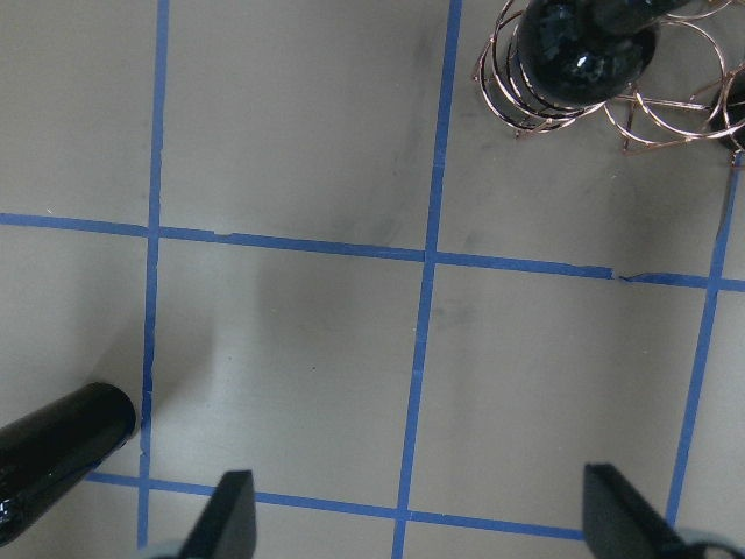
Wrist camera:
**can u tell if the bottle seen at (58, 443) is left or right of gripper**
Left

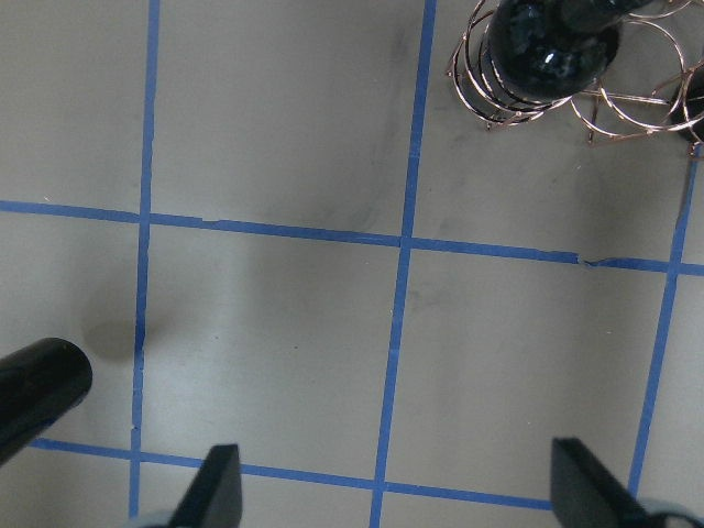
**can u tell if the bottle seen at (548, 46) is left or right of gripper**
Right

